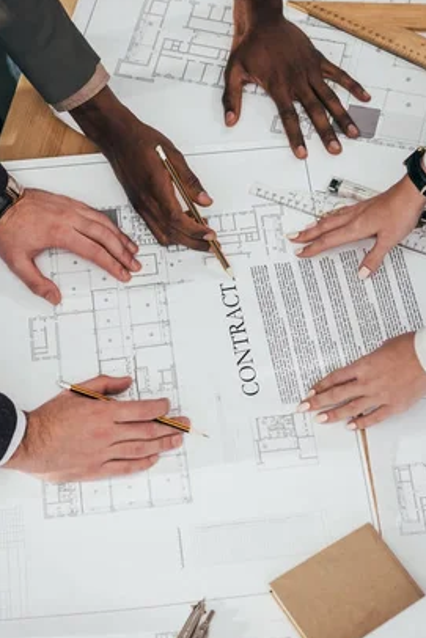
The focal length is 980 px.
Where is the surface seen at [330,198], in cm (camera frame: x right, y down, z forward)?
(18, -18, 147)

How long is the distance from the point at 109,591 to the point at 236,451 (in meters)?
0.24

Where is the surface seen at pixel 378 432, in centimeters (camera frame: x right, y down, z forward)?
(22, 15, 132)

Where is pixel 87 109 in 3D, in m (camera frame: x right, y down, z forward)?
(-0.19, -0.32, 1.48)

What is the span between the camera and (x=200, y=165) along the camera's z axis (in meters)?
1.49

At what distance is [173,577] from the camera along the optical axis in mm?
1232

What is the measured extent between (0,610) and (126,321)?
41 centimetres

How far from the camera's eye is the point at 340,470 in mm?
1292

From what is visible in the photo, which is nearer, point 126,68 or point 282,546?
point 282,546

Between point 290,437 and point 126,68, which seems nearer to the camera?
point 290,437

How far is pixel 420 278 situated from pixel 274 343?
0.79 feet

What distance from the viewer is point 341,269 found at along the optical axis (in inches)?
55.8

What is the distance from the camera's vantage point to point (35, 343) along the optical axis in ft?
4.46

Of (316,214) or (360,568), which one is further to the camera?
(316,214)

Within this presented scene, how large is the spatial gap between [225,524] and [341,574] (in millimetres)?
158

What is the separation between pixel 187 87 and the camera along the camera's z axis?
1554 millimetres

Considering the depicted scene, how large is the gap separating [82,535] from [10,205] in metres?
0.49

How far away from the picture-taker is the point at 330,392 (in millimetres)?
1316

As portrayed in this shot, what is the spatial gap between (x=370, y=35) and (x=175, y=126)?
0.36m

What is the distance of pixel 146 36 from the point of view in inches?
62.5

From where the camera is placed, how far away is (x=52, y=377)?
1.34 metres
